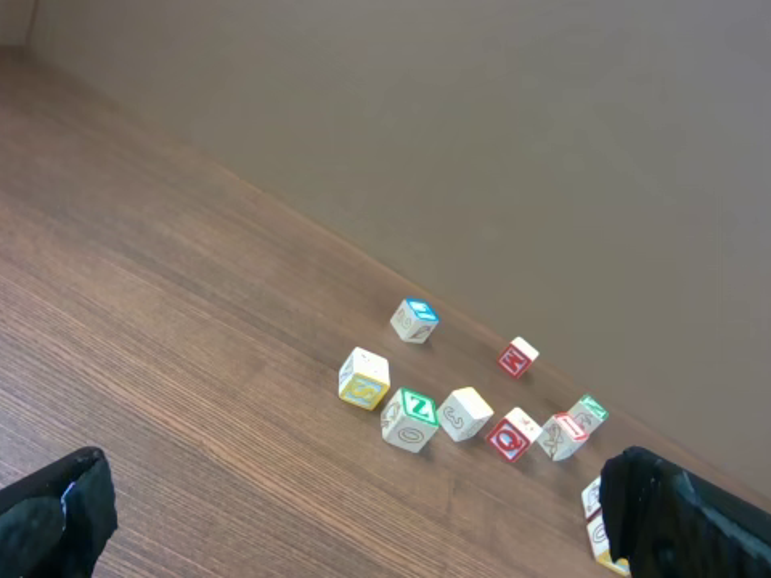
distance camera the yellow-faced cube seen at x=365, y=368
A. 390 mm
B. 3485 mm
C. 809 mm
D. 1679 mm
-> A
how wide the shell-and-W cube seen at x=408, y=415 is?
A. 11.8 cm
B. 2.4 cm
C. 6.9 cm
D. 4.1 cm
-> D
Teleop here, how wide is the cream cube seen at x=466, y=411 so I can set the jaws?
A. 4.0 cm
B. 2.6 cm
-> A
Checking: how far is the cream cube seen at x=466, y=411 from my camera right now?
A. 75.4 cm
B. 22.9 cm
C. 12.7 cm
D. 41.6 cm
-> D
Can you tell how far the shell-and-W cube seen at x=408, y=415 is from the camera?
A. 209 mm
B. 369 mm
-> B
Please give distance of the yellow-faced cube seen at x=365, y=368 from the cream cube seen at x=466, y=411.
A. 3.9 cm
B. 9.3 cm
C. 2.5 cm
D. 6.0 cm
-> B
